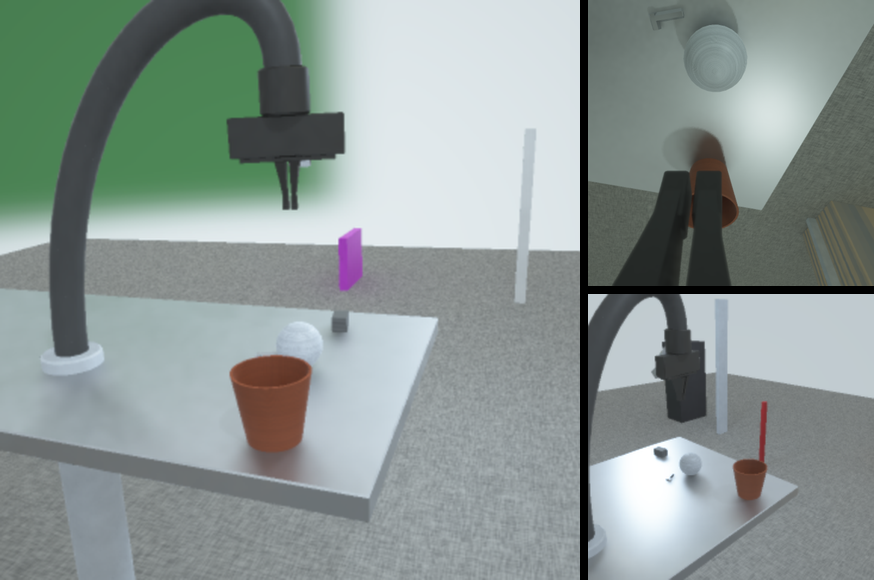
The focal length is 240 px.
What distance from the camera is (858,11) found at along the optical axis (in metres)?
0.258

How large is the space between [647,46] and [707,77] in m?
0.097

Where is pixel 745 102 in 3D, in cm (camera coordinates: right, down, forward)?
(1.9, -5.4, 31.8)

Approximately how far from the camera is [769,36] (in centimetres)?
26.9

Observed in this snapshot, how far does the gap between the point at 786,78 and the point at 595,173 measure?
0.335 meters

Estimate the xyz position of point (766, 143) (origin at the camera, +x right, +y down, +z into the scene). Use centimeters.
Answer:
(5.3, 0.1, 36.2)

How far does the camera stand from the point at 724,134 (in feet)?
1.145

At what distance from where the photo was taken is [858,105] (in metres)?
1.187

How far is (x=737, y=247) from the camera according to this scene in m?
1.956

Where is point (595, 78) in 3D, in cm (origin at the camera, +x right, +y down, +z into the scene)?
(-16.9, -8.0, 28.9)

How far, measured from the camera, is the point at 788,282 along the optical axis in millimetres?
2384

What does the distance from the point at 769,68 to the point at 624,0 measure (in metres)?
0.174

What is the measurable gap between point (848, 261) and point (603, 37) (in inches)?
62.51

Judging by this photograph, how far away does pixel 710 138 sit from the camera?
13.86 inches

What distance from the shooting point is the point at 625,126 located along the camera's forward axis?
0.333 meters

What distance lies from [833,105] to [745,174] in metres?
0.946

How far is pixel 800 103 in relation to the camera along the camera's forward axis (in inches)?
12.71
